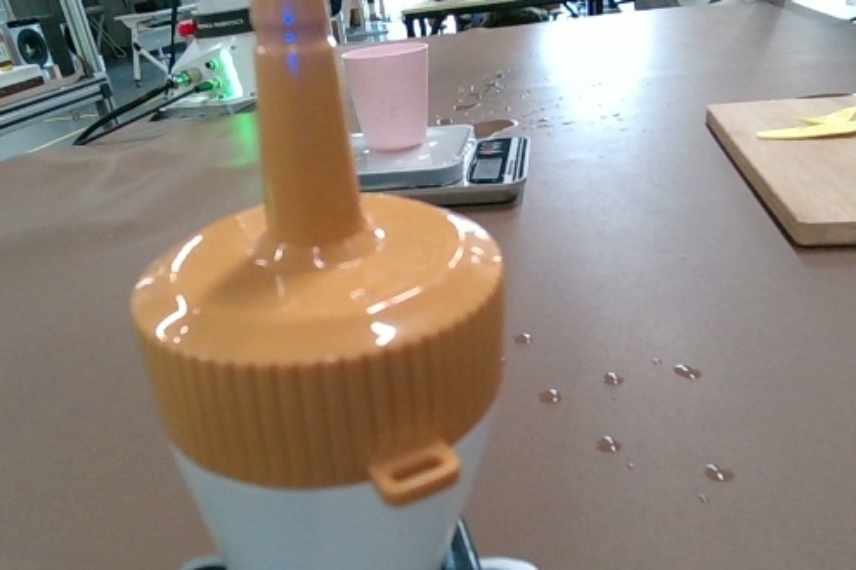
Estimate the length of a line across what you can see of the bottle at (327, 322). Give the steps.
Actual span ≈ 4.1 cm
Edges: (136, 322), (501, 322)
Span in pixels = 501 - 136 = 365 px
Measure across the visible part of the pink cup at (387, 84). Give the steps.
Actual span ≈ 8.8 cm
Edges: (384, 46), (393, 149)
Span in pixels = √((393 - 384)² + (149 - 46)²) = 103 px
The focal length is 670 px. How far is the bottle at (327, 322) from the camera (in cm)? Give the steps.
Distance = focal length · actual span / span in pixels = 670 · 4.1 / 365 = 7.5 cm
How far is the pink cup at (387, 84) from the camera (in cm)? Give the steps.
Distance = focal length · actual span / span in pixels = 670 · 8.8 / 103 = 57.2 cm
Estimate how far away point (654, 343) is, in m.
0.345
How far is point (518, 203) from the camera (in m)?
0.552
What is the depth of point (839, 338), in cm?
33.0
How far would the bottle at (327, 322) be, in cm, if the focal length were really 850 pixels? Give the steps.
Distance = focal length · actual span / span in pixels = 850 · 4.1 / 365 = 9.5 cm
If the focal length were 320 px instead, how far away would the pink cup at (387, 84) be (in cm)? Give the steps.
Distance = focal length · actual span / span in pixels = 320 · 8.8 / 103 = 27.3 cm
